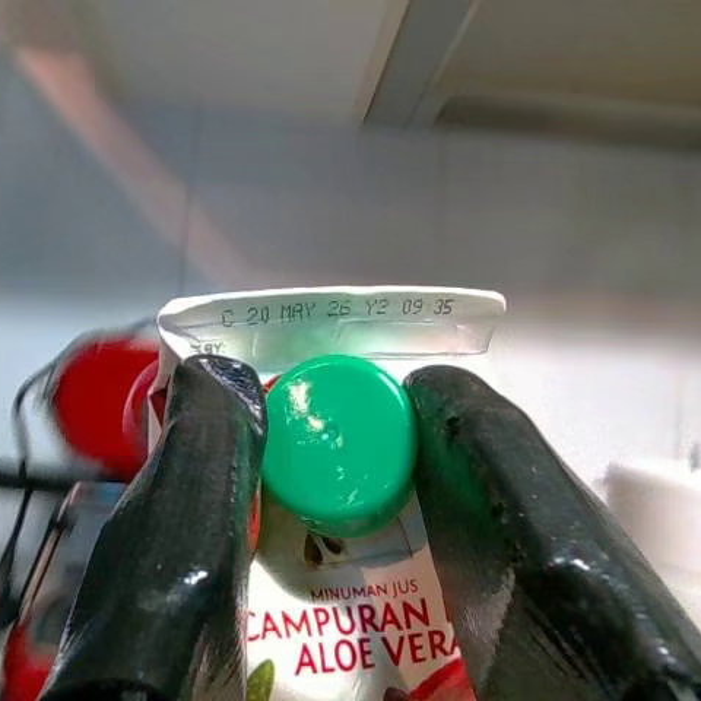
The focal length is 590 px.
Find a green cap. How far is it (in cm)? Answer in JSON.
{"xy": [338, 444], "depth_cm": 9.1}
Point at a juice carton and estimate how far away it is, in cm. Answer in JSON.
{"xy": [343, 631], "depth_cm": 9.6}
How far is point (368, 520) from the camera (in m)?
0.09
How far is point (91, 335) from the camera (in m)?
0.63
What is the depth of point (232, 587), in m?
0.06
